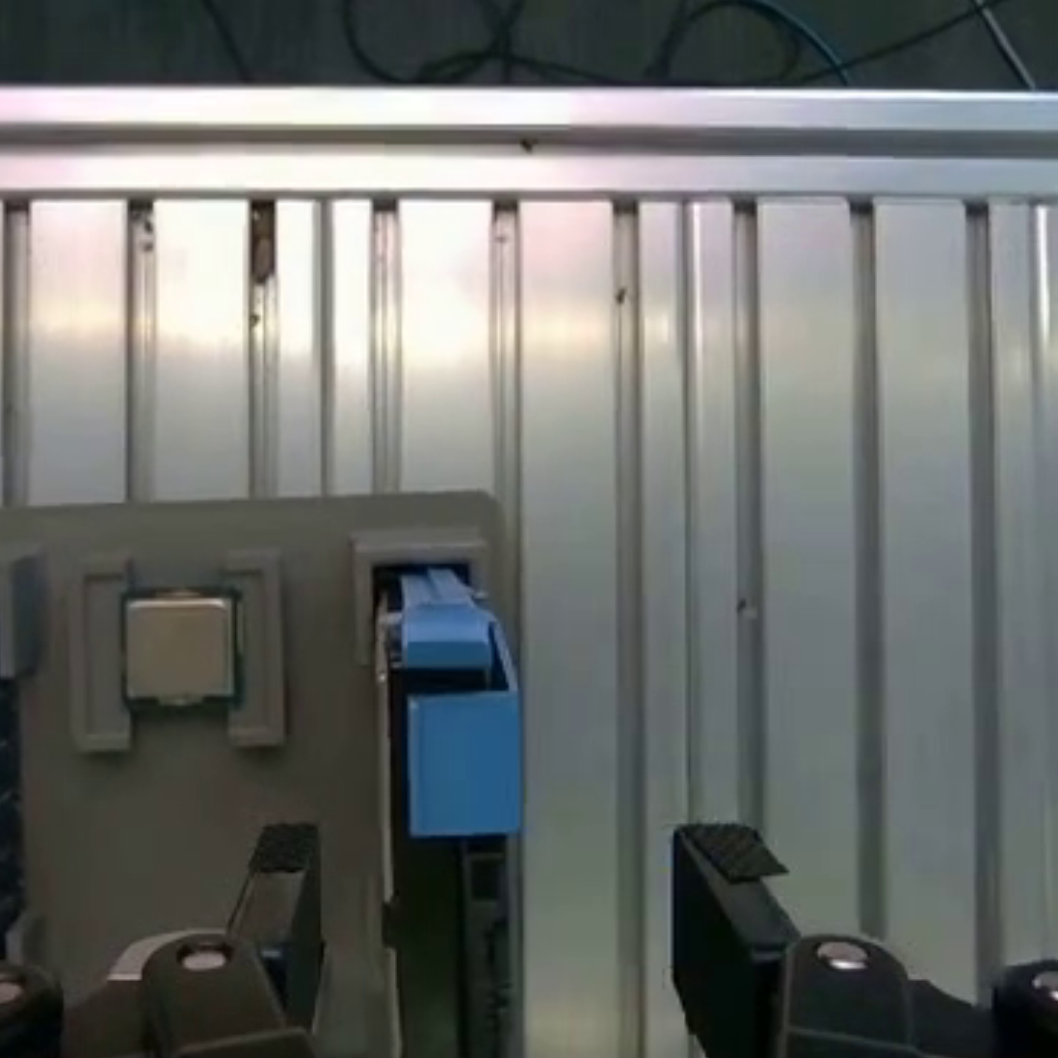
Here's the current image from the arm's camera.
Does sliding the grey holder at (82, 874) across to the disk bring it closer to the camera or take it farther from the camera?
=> closer
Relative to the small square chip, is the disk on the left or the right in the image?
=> right
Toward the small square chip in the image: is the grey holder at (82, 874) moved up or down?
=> up
